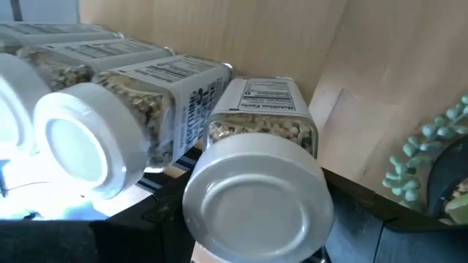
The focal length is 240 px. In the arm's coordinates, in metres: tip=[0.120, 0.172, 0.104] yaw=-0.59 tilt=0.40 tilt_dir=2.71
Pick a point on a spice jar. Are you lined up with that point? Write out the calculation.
Spice jar: at (257, 203)
Where the gripper would land: (257, 174)
Offset right in the image ≈ 0.012 m
Offset up in the image ≈ 0.016 m (measured in the arm's xy plane; from this camera angle, the point appears below the landing spot)
Image right, in the arm's axes = (cos(yaw), sin(yaw)) = (cos(-0.59), sin(-0.59)) = (0.831, -0.556)
Image up, in the arm's axes = (-sin(yaw), cos(yaw)) = (0.556, 0.831)
Move = offset right * image right + offset up * image up = 0.012 * (0.831, -0.556) + 0.016 * (0.556, 0.831) = (0.019, 0.007) m
Target = tip + move = (0.120, 0.172) + (0.019, 0.007) = (0.139, 0.179) m
Distance to move = sqrt(0.019^2 + 0.007^2) = 0.02025 m
Lined up (within 0.02 m)? 0.02025 >= 0.02, so no
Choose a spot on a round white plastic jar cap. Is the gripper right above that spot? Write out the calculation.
Round white plastic jar cap: at (90, 136)
Where the gripper would land: (257, 174)
Offset right in the image ≈ -0.048 m
Offset up in the image ≈ 0.028 m
Image right, in the arm's axes = (cos(yaw), sin(yaw)) = (cos(-0.59), sin(-0.59)) = (0.831, -0.556)
Image up, in the arm's axes = (-sin(yaw), cos(yaw)) = (0.556, 0.831)
Move = offset right * image right + offset up * image up = -0.048 * (0.831, -0.556) + 0.028 * (0.556, 0.831) = (-0.024, 0.050) m
Target = tip + move = (0.120, 0.172) + (-0.024, 0.050) = (0.096, 0.222) m
Distance to move = sqrt((-0.024)^2 + 0.050^2) = 0.055 m
Lined up (within 0.02 m)? 0.055 >= 0.02, so no
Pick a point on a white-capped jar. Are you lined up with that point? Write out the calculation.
White-capped jar: at (22, 33)
Where the gripper would land: (257, 174)
Offset right in the image ≈ -0.131 m
Offset up in the image ≈ 0.060 m
Image right, in the arm's axes = (cos(yaw), sin(yaw)) = (cos(-0.59), sin(-0.59)) = (0.831, -0.556)
Image up, in the arm's axes = (-sin(yaw), cos(yaw)) = (0.556, 0.831)
Move = offset right * image right + offset up * image up = -0.131 * (0.831, -0.556) + 0.060 * (0.556, 0.831) = (-0.076, 0.123) m
Target = tip + move = (0.120, 0.172) + (-0.076, 0.123) = (0.044, 0.295) m
Distance to move = sqrt((-0.076)^2 + 0.123^2) = 0.145 m
Lined up (within 0.02 m)? 0.145 >= 0.02, so no
